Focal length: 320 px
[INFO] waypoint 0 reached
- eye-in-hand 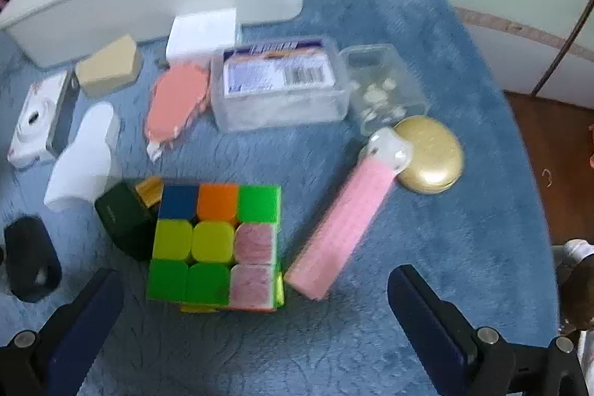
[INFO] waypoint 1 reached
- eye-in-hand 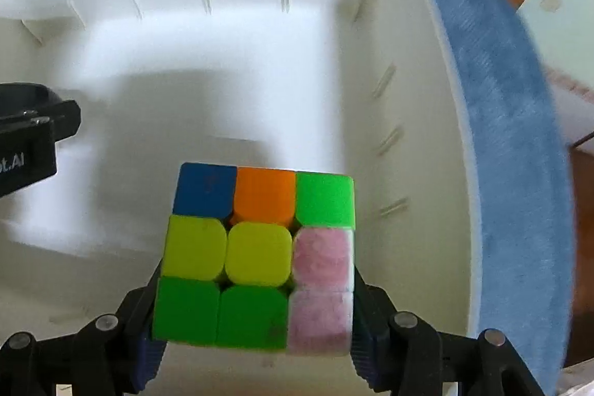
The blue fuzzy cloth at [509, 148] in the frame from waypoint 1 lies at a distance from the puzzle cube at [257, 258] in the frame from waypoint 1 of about 20.2 cm.
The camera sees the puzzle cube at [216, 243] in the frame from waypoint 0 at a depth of 12.7 cm.
